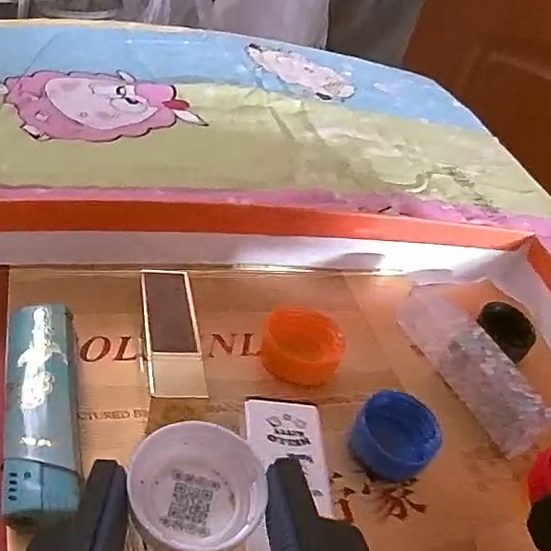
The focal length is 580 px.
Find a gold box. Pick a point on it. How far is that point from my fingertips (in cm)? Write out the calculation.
Where the fingertips would meet: pixel (198, 477), depth ~ 13.1 cm
Gold box: pixel (173, 344), depth ~ 18.1 cm
Forward = object depth - fingertip depth = 18.1 - 13.1 = 5.0 cm
Right of the fingertips ~ -0.8 cm
Down from the fingertips ~ -3.0 cm
Straight-line distance = sqrt(forward**2 + right**2 + down**2) = sqrt(5.0**2 + (-0.8)**2 + (-3.0)**2) = 5.9 cm
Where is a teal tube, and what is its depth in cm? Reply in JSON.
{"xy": [42, 404], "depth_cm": 16.1}
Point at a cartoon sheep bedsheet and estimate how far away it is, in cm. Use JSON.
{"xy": [112, 115], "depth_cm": 32.6}
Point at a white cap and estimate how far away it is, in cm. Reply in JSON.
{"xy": [196, 502], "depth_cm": 12.2}
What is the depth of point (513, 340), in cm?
23.4
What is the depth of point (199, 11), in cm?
109.3
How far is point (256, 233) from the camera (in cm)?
23.1
